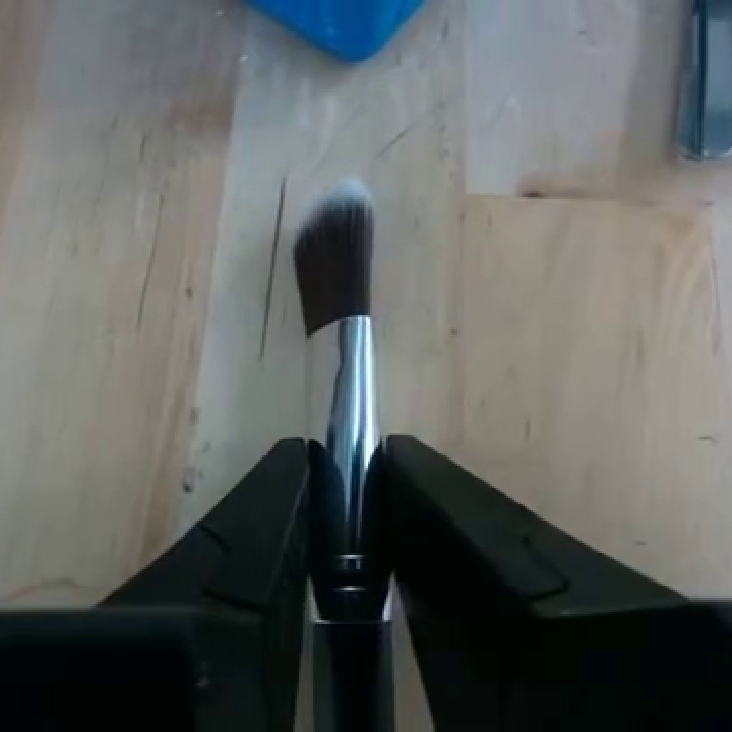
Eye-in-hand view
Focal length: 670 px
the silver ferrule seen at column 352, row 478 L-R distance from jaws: left by 2 mm
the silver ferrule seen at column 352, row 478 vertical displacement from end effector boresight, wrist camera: up by 9 mm
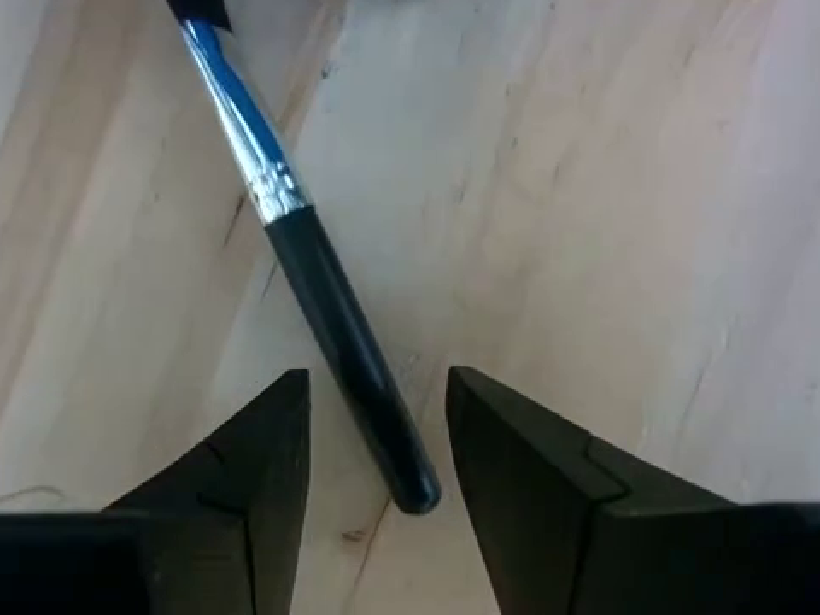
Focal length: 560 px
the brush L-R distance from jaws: left by 16 mm
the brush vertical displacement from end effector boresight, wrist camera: up by 25 mm
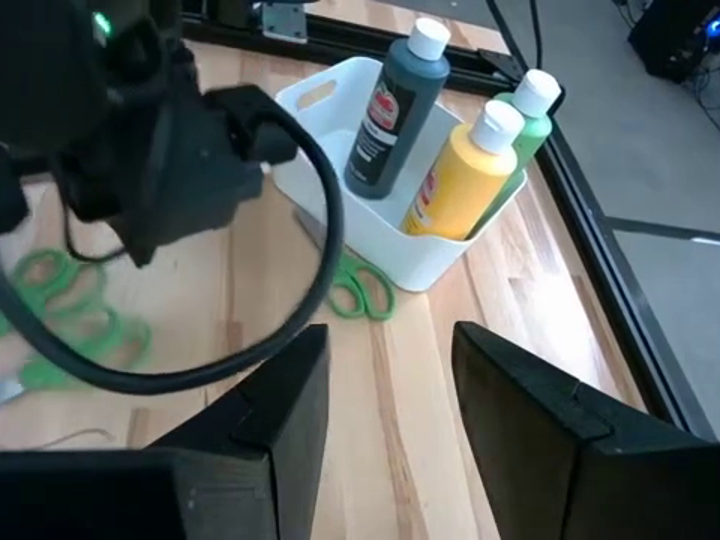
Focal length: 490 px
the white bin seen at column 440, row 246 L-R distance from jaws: right by 52 mm
